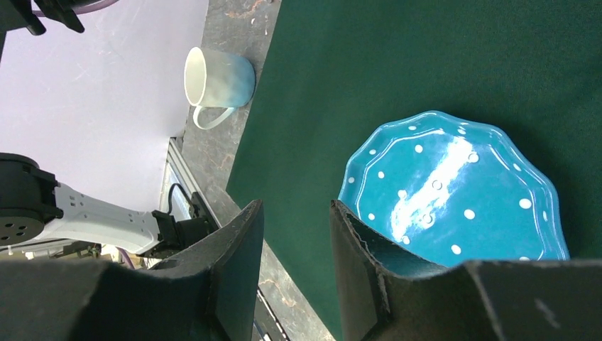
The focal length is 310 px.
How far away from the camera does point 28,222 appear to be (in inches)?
13.75

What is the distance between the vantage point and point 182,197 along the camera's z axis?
0.783 meters

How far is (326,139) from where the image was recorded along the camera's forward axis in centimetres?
38.1

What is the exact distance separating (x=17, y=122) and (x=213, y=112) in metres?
0.451

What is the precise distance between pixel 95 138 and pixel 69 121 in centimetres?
6.6

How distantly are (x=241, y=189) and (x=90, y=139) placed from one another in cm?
47.0

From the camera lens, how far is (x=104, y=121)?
0.728 metres

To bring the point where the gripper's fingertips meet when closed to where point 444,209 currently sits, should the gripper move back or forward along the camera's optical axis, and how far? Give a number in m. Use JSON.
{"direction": "forward", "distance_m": 0.116}

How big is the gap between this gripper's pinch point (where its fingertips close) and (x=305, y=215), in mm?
277

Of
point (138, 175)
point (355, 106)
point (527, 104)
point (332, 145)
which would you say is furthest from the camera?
point (138, 175)

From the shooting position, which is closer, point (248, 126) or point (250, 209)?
point (250, 209)

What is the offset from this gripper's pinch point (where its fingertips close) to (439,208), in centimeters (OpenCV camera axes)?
(12.5, 1.6, 12.0)

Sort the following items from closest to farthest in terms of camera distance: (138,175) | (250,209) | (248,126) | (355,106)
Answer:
(250,209), (355,106), (248,126), (138,175)

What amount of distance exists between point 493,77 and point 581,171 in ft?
0.291

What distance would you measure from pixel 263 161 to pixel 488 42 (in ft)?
1.072

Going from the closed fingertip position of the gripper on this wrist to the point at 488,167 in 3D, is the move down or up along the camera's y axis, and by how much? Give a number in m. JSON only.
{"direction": "up", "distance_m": 0.020}

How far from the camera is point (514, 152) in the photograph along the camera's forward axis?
211 mm

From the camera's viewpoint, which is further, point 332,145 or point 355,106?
point 332,145

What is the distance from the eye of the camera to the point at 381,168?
312 millimetres

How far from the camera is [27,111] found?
0.633 m

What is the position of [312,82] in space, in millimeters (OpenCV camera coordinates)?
(16, -114, 392)

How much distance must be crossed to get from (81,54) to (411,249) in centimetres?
71.8

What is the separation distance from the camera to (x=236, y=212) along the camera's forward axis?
581mm

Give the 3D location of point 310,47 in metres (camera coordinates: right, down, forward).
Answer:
(0.014, -0.156, 0.388)

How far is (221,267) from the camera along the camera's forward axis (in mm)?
71

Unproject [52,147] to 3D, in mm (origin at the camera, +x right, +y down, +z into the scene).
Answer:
(-571, -56, 702)

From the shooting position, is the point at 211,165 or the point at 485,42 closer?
the point at 485,42
